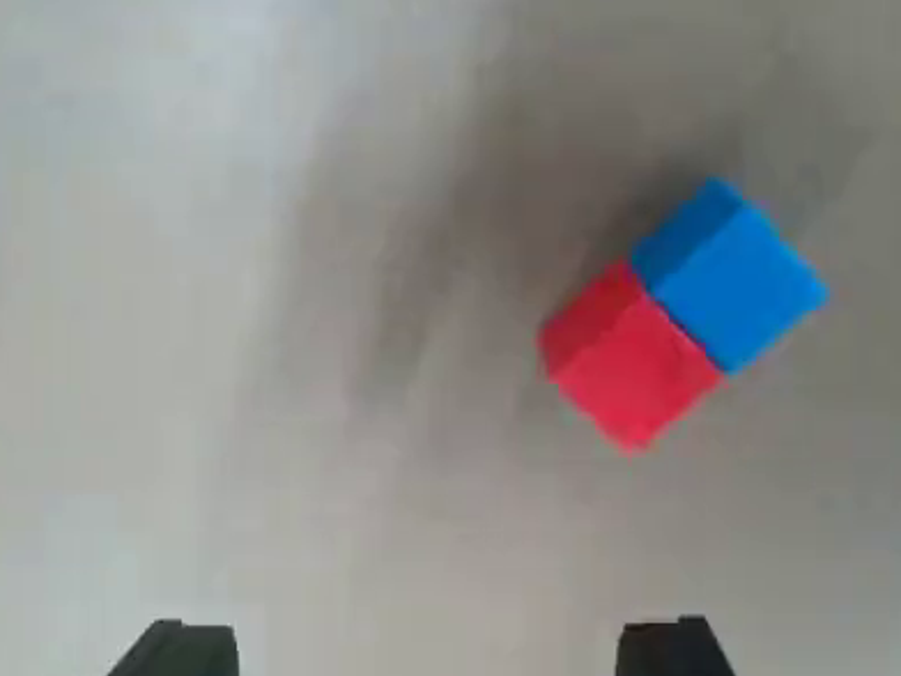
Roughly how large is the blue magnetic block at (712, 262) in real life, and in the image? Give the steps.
True size ≈ 4.4 cm
Opposite edges: (672, 218), (780, 335)
Size in pixels = √((780 − 672)² + (335 − 218)²) = 159 px
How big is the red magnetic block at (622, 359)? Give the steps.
True size ≈ 4.5 cm
Opposite edges: (573, 302), (674, 418)
Size in pixels = √((674 − 573)² + (418 − 302)²) = 154 px
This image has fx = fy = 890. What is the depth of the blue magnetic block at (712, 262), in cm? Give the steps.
Depth = focal length × true size / size in pixels = 890 × 4.4 / 159 = 24.6 cm
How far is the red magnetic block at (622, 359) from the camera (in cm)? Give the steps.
Depth = focal length × true size / size in pixels = 890 × 4.5 / 154 = 26.0 cm
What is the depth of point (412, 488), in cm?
29.4
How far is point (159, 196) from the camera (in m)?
0.251
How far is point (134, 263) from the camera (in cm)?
25.8
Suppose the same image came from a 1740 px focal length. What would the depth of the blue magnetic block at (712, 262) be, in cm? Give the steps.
Depth = focal length × true size / size in pixels = 1740 × 4.4 / 159 = 48.2 cm
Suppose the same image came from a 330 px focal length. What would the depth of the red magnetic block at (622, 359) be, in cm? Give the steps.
Depth = focal length × true size / size in pixels = 330 × 4.5 / 154 = 9.6 cm
